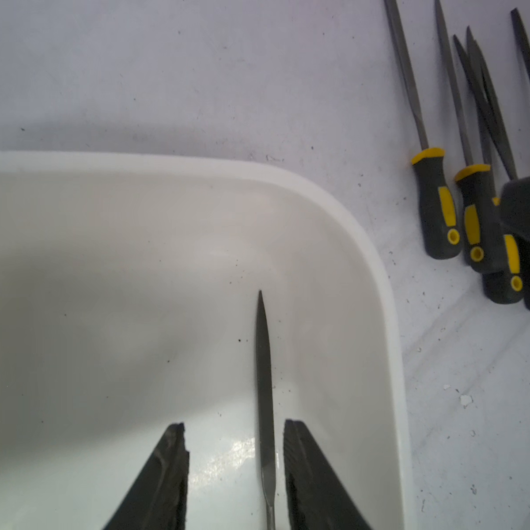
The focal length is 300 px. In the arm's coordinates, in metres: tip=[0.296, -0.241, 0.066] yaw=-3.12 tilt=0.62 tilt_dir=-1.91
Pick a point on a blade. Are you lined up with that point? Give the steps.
Blade: at (398, 37)
Spot straight below the gripper: (202, 389)
Gap right in the picture: about 0.123 m
Gap up in the picture: about 0.193 m
Picture right, in the arm's axes = (cos(yaw), sin(yaw)) = (cos(-3.12), sin(-3.12)) = (-1.000, -0.022)
Picture up, in the arm's axes = (-sin(yaw), cos(yaw)) = (0.022, -1.000)
Move = gap right * picture right + gap up * picture up = 0.123 * (-1.000, -0.022) + 0.193 * (0.022, -1.000) = (-0.119, -0.196) m
New position = tip + move = (0.296, -0.241) + (-0.119, -0.196) = (0.177, -0.437) m
Distance to move = sqrt((-0.119)^2 + (-0.196)^2) = 0.229 m
Lined up (within 0.02 m)? 0.229 >= 0.02, so no
